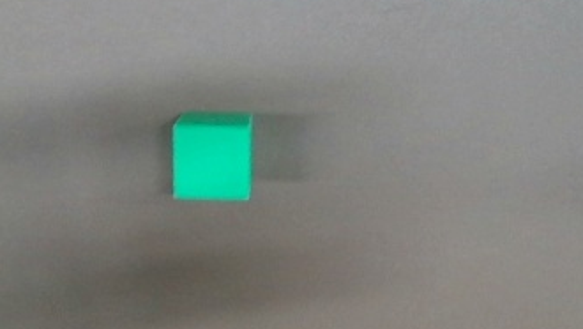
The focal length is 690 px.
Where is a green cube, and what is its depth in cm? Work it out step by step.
Location: (211, 142)
Endpoints: (174, 157), (251, 157)
Span in pixels = 251 − 174 = 77 px
Real span ≈ 3.6 cm
Distance from the camera = focal length × real span / span in pixels = 690 × 3.6 / 77 = 32.3 cm
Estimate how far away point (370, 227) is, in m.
0.351
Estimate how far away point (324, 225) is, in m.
0.351
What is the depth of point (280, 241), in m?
0.353
